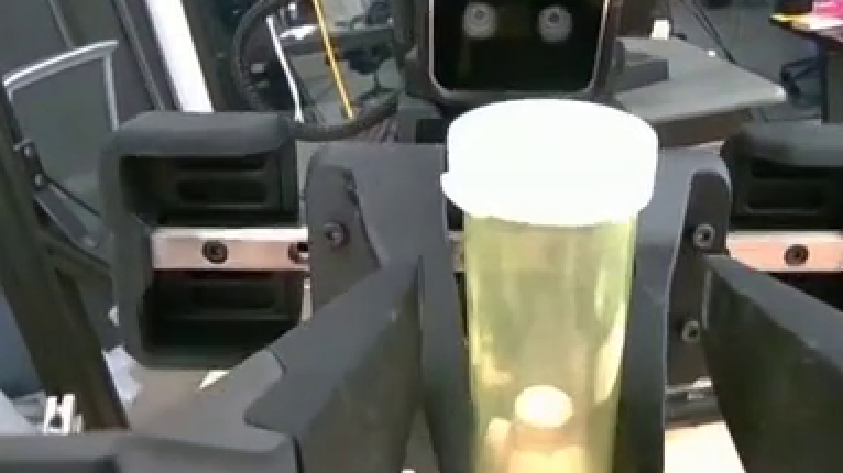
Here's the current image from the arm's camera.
Q1. Fingertips to the white cap at (x=555, y=159): how far?
A1. Roughly 28 mm.

